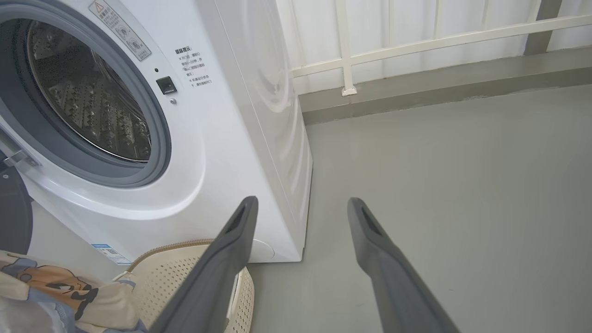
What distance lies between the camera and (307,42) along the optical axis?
1023 mm

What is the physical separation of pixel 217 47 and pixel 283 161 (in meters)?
0.249

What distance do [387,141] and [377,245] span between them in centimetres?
83.9

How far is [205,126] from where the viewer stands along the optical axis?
32.5cm

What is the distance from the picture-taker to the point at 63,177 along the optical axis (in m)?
0.454

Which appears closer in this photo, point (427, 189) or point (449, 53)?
point (427, 189)

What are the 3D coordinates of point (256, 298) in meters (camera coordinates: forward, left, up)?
(0.506, 0.086, -0.291)

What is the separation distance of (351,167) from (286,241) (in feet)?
1.308

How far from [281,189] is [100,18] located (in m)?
0.359

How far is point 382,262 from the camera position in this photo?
0.072m

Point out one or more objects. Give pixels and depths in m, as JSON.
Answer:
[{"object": "low kerb", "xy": [416, 83], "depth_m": 1.010}]

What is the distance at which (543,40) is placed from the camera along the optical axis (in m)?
0.893

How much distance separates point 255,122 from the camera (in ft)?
1.163

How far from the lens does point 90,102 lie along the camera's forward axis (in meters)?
0.504

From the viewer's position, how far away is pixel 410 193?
628 millimetres

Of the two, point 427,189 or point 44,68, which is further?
point 427,189

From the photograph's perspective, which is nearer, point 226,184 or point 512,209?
point 226,184

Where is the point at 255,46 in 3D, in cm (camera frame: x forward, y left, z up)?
(37.3, 6.6, 19.8)
